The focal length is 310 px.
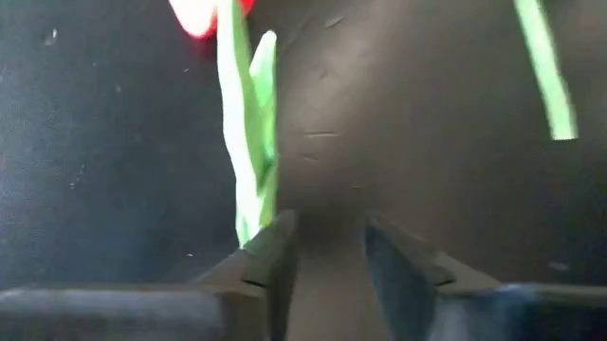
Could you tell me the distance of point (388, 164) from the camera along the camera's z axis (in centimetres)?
14.9

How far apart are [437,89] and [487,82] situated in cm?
2.9

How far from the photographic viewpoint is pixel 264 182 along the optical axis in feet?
0.390

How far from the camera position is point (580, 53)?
0.168m

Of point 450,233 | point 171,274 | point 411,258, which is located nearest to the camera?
point 411,258

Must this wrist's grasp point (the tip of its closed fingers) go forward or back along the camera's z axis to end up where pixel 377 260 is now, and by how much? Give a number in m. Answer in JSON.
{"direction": "back", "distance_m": 0.022}

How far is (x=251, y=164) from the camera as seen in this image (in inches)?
4.53

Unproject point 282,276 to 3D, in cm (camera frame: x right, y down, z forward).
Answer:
(-0.5, 2.2, 6.5)

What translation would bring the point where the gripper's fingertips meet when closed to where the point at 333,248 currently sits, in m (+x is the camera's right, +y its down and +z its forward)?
(0.003, 0.016, 0.034)

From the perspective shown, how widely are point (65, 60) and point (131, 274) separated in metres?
0.094

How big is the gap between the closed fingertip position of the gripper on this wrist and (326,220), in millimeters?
34

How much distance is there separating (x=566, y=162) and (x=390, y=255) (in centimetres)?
15.1

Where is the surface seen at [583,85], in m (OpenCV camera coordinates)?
(0.154, -0.048, 0.168)

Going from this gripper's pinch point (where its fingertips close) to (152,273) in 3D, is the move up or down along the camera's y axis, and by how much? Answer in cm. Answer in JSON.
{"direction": "down", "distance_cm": 2.4}

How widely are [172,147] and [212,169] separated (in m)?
0.020

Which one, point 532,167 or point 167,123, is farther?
point 532,167

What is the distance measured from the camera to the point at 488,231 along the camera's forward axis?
157 millimetres

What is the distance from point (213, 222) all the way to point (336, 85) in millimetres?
84

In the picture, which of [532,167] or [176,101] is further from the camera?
[532,167]

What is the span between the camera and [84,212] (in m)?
0.127

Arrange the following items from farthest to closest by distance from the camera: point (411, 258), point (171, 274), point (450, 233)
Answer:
1. point (450, 233)
2. point (171, 274)
3. point (411, 258)

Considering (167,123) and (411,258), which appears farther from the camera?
(167,123)

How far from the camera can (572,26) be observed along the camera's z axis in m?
0.168

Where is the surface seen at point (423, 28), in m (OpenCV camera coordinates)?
(0.059, -0.073, 0.154)

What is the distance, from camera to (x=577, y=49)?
0.168 metres

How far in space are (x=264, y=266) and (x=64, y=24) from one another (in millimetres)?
139

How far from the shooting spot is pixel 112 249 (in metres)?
0.129
